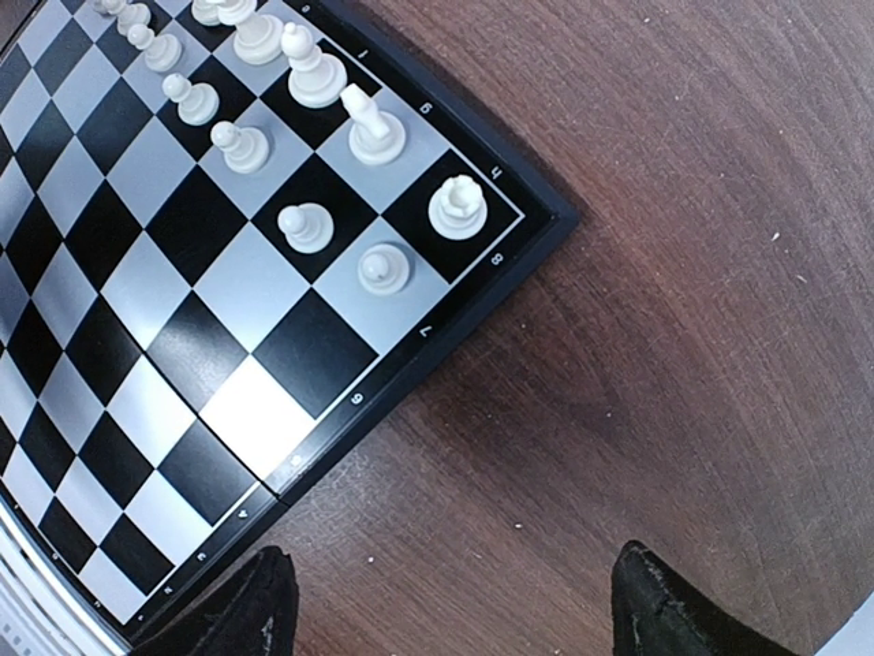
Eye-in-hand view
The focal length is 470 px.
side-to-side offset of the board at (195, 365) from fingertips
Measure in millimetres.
Left: 89 mm
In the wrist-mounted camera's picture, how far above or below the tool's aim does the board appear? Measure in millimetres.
Up: 15 mm
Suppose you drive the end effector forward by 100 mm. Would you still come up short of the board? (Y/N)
N
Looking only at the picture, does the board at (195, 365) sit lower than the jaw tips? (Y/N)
N
